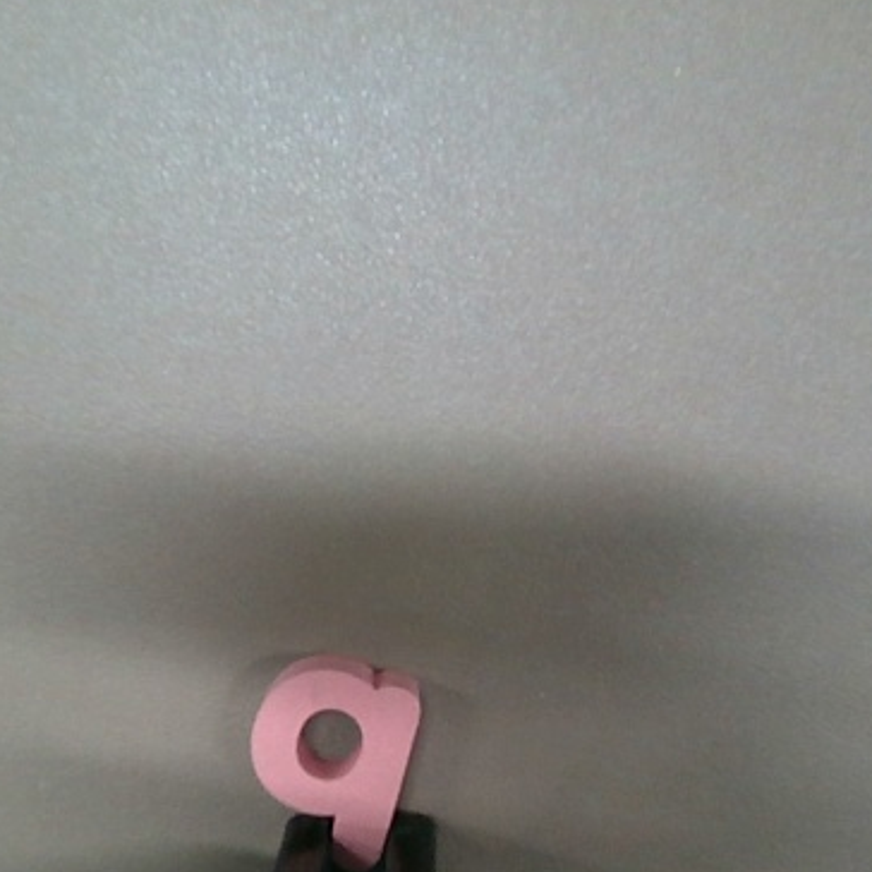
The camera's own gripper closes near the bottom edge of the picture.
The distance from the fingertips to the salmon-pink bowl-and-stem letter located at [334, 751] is 2.7 centimeters.
